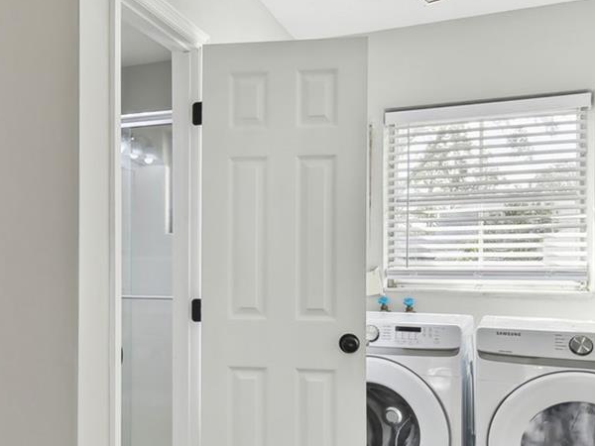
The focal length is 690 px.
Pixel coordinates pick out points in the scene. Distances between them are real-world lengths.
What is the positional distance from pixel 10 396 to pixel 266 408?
3.40ft

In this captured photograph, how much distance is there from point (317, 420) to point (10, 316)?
122 centimetres

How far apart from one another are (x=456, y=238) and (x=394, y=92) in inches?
33.7

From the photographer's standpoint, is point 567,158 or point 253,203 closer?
point 253,203

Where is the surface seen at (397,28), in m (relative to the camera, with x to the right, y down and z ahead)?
(0.49, -1.03, 3.95)

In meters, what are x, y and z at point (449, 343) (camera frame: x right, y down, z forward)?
(0.58, 0.49, 2.84)

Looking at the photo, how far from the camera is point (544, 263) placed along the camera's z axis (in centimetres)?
367

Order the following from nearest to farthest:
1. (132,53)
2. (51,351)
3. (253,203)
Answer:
(51,351) → (253,203) → (132,53)

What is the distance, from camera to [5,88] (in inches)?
73.9

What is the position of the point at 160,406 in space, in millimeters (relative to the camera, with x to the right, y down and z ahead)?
(-726, 963, 3443)

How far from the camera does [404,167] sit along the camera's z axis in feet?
12.8

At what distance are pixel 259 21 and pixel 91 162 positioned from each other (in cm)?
180

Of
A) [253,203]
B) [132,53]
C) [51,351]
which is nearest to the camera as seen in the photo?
[51,351]

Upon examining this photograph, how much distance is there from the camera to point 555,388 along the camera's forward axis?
8.71 ft

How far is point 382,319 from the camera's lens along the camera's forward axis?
2.91 metres

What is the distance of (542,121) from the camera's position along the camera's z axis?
3729 millimetres

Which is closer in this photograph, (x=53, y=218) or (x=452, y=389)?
(x=53, y=218)

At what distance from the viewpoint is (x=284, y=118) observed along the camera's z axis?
2639 millimetres

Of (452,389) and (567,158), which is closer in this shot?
(452,389)

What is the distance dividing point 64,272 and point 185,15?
120 cm

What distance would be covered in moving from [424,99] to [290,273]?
1.69 m

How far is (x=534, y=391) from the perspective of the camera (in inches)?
105

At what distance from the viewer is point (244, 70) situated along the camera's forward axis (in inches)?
104
